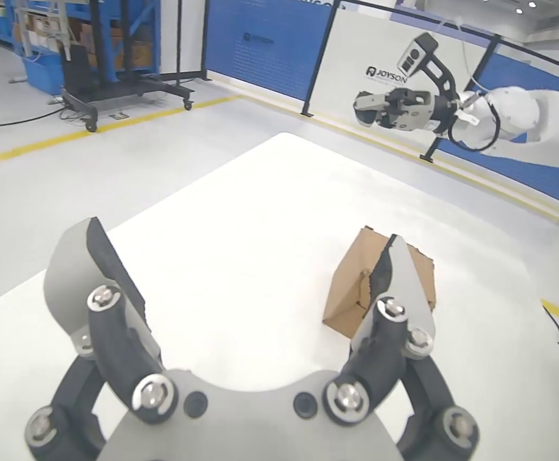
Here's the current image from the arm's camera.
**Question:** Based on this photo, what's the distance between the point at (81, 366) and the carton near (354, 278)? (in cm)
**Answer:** 22.3

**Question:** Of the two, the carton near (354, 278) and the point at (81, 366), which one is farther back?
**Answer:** carton near (354, 278)

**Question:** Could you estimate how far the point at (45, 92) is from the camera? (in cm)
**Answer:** 192.5

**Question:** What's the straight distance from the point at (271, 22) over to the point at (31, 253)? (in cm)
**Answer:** 310.5

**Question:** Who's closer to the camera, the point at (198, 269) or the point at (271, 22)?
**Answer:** point at (198, 269)

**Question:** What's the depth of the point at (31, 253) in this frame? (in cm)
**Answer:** 86.9

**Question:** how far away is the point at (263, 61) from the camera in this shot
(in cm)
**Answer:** 294.2

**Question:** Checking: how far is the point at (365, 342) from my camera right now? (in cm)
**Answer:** 7.8

